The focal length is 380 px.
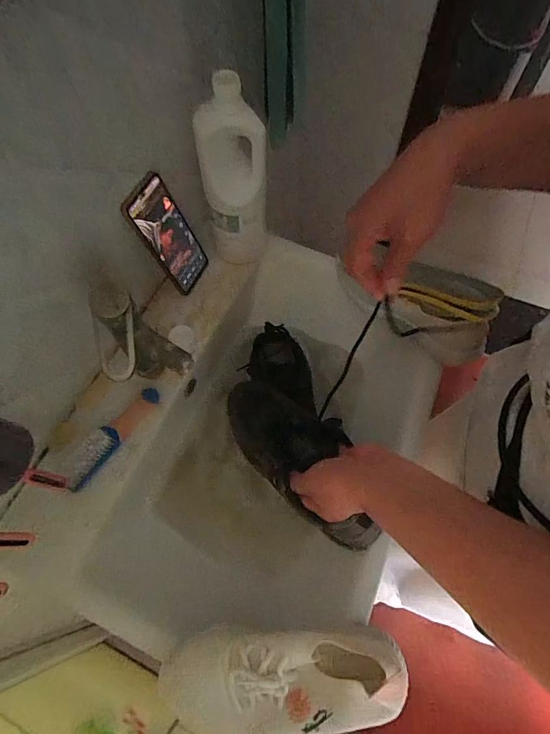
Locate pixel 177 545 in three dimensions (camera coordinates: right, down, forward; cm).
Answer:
(-14.1, 25.8, 54.6)

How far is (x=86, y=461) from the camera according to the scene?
0.483m

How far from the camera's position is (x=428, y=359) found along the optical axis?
0.560 meters

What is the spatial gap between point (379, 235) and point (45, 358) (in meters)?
0.406

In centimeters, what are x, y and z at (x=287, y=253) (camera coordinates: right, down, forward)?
(2.2, -19.3, 64.6)

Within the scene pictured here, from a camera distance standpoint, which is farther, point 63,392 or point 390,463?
point 63,392

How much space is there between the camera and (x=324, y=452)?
44.7cm

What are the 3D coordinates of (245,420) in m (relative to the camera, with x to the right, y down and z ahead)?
(-0.040, 0.073, 0.514)

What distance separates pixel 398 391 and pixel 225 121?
425 mm

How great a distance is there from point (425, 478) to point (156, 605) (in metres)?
0.387

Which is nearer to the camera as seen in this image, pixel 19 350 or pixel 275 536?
pixel 19 350

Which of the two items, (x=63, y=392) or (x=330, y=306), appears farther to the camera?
(x=330, y=306)

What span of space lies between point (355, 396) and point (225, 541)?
0.290 m

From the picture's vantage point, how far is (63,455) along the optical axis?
51.9cm

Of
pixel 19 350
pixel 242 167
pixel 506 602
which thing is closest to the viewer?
pixel 506 602

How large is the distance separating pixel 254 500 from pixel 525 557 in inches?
15.76

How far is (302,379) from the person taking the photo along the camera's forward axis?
56.8 centimetres

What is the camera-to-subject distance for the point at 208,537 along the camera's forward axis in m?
0.559

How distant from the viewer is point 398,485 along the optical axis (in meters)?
0.318

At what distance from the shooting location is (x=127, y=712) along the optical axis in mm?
658

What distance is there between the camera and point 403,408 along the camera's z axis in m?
0.563

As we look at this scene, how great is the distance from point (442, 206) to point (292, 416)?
0.289 meters

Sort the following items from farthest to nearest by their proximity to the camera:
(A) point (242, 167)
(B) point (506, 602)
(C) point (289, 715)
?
1. (A) point (242, 167)
2. (C) point (289, 715)
3. (B) point (506, 602)
